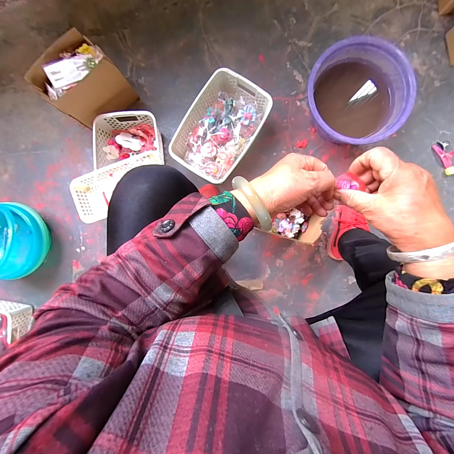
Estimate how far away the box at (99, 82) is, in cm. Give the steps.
Edges: (56, 39), (127, 109)
Actual span ≈ 29.5 cm
Span in pixels = √((127 - 56)² + (109 - 39)²) = 100 px
Focal length ≈ 220 px
Distance = focal length · actual span / span in pixels = 220 · 29.5 / 100 = 64.9 cm
